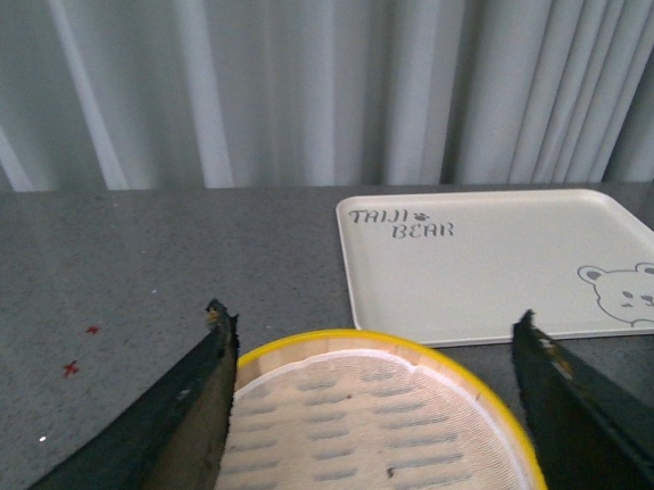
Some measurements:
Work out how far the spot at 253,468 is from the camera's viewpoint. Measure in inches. 11.2 inches
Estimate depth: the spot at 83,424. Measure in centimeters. 33.8 centimeters
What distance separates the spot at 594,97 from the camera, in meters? 0.606 meters
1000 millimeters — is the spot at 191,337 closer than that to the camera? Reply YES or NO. YES
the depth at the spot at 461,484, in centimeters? 27.3 centimeters
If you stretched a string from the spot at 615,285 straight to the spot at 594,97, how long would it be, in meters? 0.279 meters
